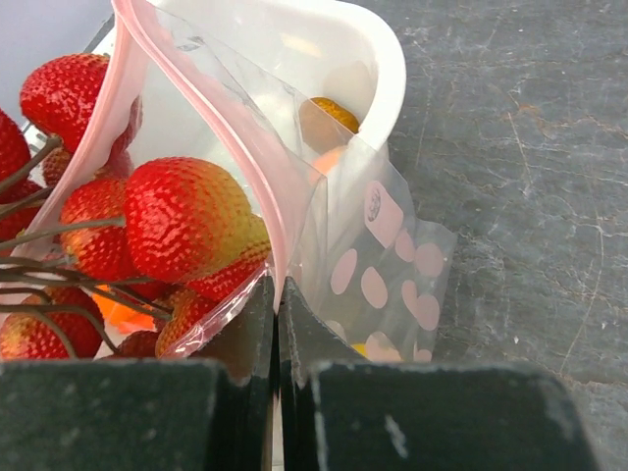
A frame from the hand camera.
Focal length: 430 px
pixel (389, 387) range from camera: 34 millimeters
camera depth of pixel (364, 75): 322 millimeters
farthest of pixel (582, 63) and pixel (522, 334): pixel (582, 63)
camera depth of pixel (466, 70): 420 millimeters
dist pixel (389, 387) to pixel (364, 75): 318 millimeters
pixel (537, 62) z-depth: 401 millimeters
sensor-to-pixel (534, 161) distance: 370 millimeters
